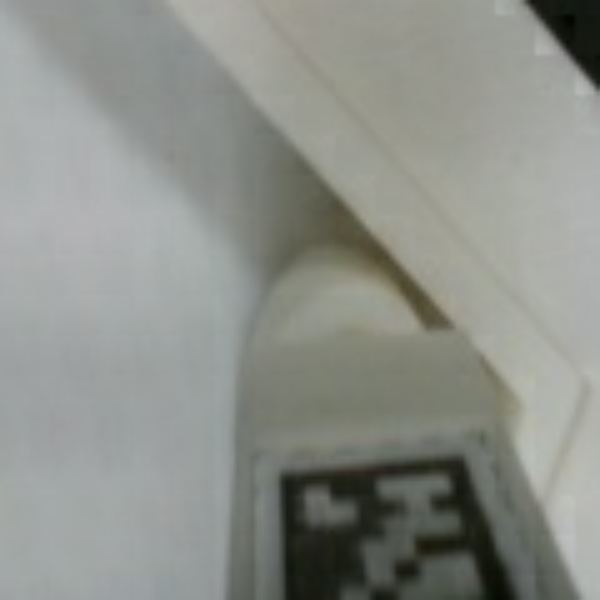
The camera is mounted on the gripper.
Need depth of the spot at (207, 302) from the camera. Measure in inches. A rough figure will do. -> Approx. 5 inches.
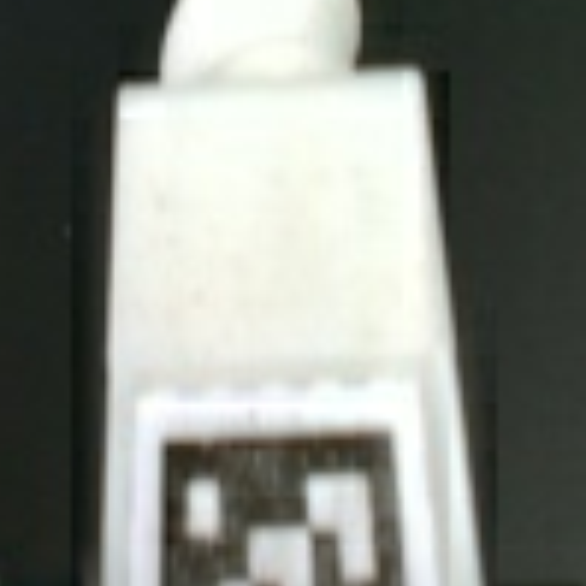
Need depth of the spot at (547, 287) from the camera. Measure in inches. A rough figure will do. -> Approx. 8 inches.
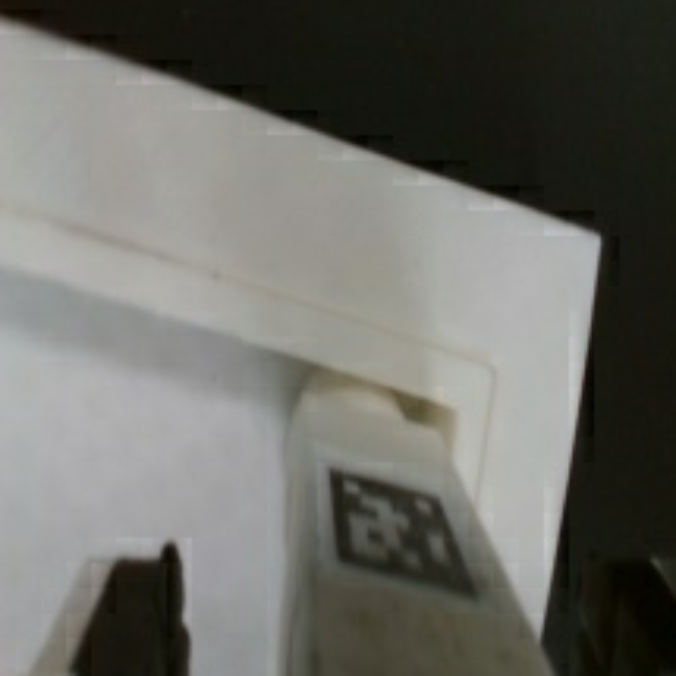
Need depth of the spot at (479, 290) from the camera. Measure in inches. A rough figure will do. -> Approx. 4 inches.
